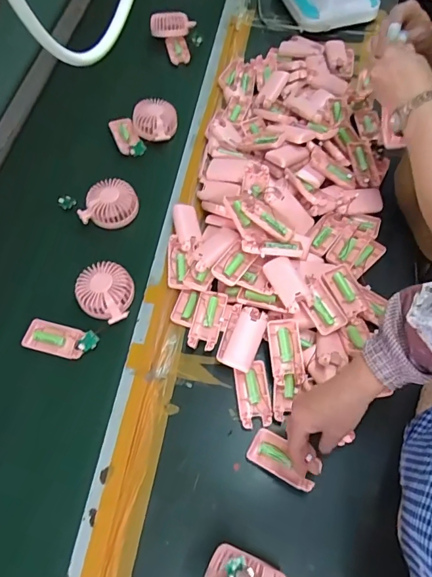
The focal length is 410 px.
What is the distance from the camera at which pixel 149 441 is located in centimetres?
57.4

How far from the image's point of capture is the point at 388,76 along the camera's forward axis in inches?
21.56

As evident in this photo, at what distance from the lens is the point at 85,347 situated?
625 millimetres

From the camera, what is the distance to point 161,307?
67.3cm

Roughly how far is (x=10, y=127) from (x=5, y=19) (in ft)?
1.918

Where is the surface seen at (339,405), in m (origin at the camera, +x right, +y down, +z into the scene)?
(0.133, 0.126, 0.443)

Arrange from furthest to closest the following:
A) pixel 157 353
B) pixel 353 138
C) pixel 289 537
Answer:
pixel 353 138, pixel 157 353, pixel 289 537

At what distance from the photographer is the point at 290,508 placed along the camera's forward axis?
54.1cm

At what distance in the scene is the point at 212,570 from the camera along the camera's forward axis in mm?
445

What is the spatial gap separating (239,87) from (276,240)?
45.3cm

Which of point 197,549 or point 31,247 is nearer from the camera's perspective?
point 197,549

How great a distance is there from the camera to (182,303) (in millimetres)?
679

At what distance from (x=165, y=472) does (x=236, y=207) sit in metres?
0.414

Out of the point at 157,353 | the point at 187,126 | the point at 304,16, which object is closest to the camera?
the point at 157,353

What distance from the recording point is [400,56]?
1.800 ft

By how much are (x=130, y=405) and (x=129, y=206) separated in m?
0.347

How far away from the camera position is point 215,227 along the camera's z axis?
72.7cm

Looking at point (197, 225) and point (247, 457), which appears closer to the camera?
point (247, 457)

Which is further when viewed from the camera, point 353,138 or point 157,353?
point 353,138

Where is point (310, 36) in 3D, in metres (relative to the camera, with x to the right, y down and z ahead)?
(0.238, -0.637, 1.040)

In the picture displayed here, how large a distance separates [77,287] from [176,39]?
0.721 meters

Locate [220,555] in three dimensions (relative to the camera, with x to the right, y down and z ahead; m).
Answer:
(0.005, 0.301, 0.463)

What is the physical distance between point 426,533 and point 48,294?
1.947 ft
